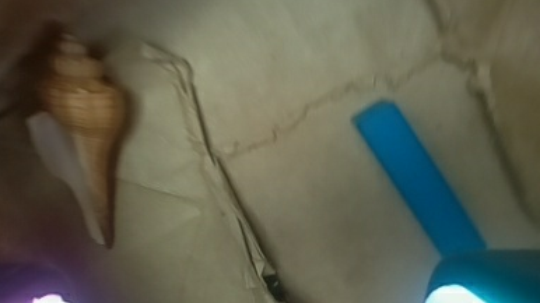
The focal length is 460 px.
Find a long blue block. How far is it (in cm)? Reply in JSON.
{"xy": [382, 126], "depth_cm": 17.7}
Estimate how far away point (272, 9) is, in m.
0.180
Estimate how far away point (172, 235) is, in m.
0.191
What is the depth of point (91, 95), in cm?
16.7
